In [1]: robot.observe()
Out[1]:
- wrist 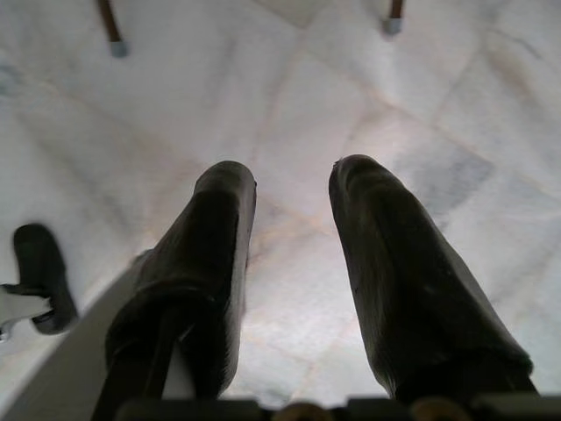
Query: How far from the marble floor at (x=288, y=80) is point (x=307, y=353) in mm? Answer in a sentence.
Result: distance from point (x=307, y=353) to the marble floor at (x=288, y=80) is roughly 508mm
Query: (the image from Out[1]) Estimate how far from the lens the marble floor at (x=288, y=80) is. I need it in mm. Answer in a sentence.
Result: The marble floor at (x=288, y=80) sits 635mm from the camera.
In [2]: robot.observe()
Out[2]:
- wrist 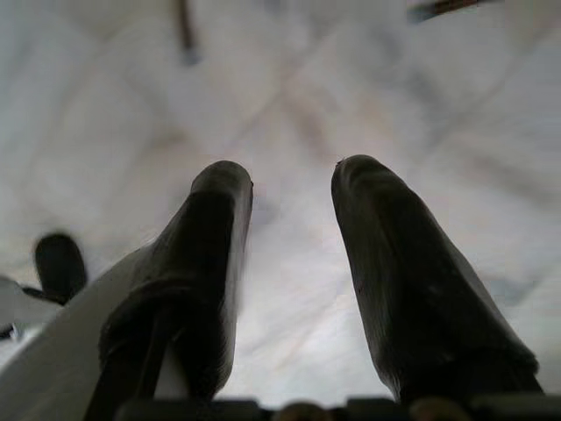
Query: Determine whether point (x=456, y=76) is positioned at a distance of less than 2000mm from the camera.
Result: Yes.
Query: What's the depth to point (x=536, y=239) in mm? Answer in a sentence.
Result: Looking through the camera, point (x=536, y=239) is about 879mm away.
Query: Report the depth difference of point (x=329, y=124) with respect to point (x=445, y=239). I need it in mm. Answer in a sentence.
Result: From the camera, point (x=329, y=124) is more distant than point (x=445, y=239) by 596mm.
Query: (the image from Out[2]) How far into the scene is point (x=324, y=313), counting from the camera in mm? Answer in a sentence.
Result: The depth of point (x=324, y=313) is 671mm.
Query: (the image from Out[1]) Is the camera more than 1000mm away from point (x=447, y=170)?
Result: No.
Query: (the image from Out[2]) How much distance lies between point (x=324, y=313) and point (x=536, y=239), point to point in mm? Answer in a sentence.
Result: Measured in 3D, the distance from point (x=324, y=313) to point (x=536, y=239) is 610mm.
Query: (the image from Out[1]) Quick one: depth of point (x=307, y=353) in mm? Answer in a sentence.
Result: The z-distance from the camera to point (x=307, y=353) is 671mm.
